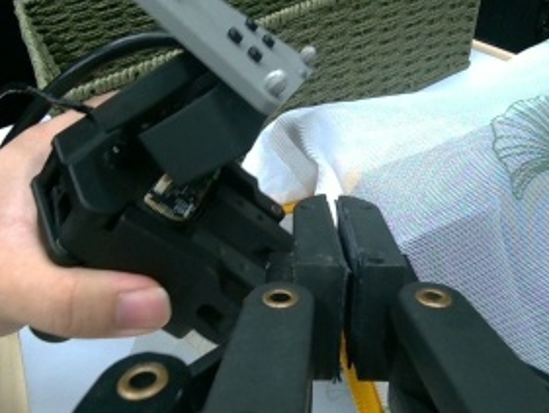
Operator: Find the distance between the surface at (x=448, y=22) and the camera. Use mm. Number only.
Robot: 378
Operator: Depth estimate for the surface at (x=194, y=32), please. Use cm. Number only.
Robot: 9.9
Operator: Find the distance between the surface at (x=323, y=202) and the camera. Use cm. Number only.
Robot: 11.1
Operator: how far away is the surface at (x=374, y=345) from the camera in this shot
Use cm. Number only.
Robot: 7.9
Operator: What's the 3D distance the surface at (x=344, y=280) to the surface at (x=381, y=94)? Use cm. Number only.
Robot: 34.4
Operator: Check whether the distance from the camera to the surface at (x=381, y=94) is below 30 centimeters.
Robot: Nope
